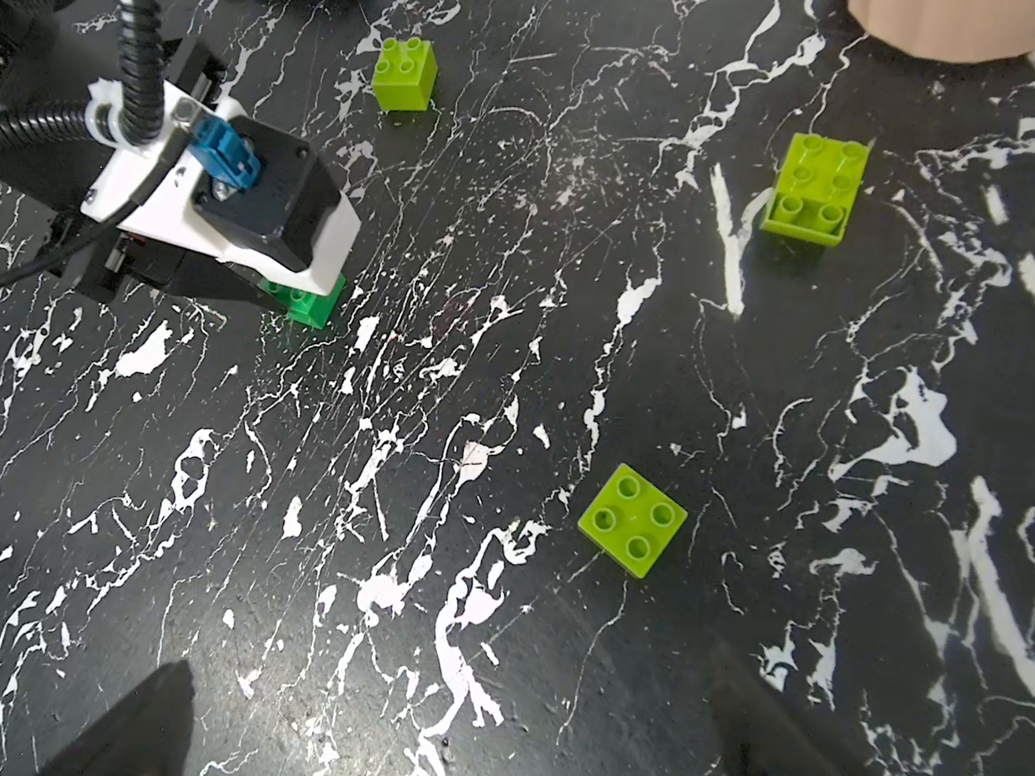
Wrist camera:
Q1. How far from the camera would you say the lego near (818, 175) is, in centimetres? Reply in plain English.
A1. It's about 24.2 cm away.

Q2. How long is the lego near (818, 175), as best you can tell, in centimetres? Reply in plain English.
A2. Somewhere around 5.0 cm.

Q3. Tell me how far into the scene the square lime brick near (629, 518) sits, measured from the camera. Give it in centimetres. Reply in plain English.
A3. 21.8 cm from the camera.

